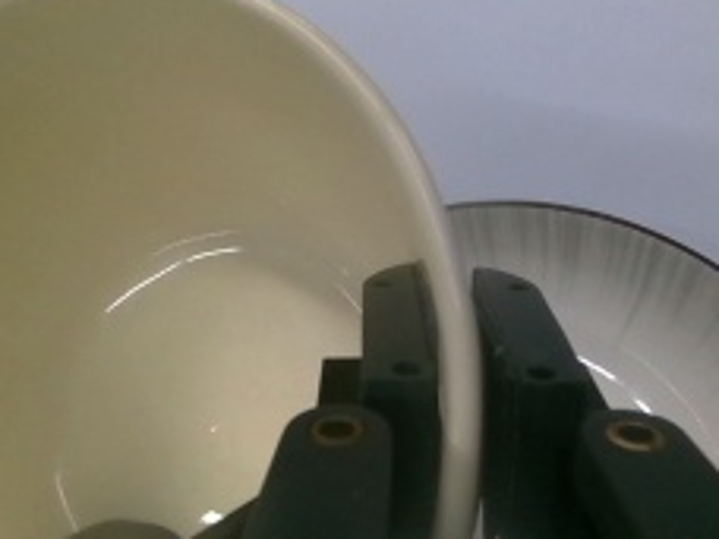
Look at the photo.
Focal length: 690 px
Prompt: depth of the plate at <695, 348>
Answer in meters.
Response: 0.169 metres.

